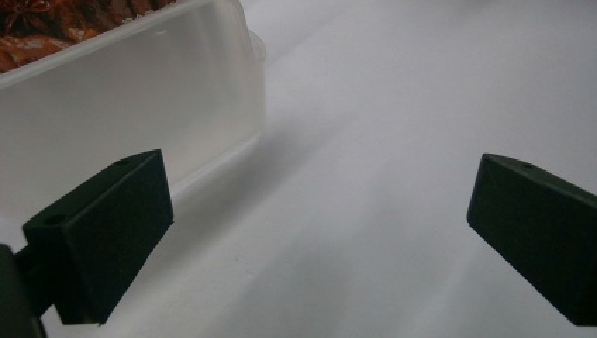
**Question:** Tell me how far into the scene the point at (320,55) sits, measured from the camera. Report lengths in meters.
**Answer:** Somewhere near 0.233 meters.

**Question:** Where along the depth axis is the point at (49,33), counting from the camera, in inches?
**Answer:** Around 7.0 inches.

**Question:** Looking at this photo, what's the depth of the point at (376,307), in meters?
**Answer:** Around 0.132 meters.

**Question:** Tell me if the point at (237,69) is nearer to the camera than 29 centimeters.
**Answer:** yes

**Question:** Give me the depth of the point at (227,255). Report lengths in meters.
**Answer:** Roughly 0.149 meters.

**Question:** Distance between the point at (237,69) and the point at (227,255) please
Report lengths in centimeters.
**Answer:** Estimated: 8.9 centimeters.

